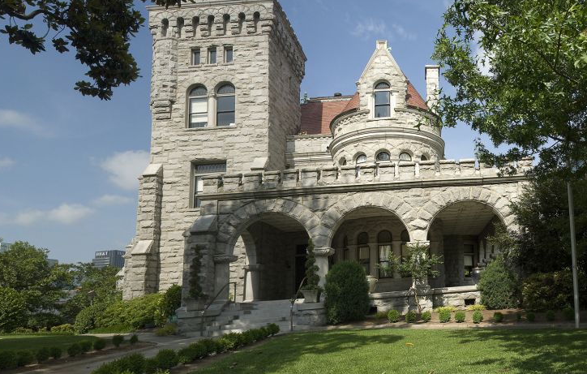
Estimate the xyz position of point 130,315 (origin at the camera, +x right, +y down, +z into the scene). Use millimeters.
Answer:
(-7907, 6197, 26356)

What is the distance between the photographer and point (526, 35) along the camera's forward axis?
663 cm

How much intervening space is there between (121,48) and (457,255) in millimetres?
24249

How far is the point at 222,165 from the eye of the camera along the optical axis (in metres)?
32.3

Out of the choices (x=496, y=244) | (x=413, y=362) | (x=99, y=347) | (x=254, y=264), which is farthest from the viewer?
(x=254, y=264)

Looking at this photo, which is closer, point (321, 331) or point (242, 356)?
point (242, 356)

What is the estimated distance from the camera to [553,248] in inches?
805

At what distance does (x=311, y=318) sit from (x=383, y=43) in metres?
17.4

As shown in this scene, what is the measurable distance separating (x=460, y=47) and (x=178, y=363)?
348 inches

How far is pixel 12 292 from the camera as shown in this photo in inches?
1066

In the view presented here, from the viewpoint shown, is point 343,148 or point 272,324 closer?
point 272,324

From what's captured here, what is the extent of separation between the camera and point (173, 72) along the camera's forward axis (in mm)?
33512

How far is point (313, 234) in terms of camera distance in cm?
2407

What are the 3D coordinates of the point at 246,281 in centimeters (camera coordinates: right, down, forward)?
(-253, 499, 2939)

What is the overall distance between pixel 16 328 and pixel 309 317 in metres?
15.8

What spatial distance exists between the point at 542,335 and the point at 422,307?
9.45 meters

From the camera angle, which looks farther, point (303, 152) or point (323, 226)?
point (303, 152)

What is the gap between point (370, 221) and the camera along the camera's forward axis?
28.1 meters

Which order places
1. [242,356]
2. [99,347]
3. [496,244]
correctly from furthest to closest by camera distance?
[496,244]
[99,347]
[242,356]

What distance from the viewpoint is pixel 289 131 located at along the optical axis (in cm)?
3594

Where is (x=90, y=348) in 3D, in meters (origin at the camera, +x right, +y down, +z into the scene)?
(-6.23, 4.95, 16.61)

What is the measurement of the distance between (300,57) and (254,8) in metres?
6.48

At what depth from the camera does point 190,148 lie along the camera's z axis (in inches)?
1270
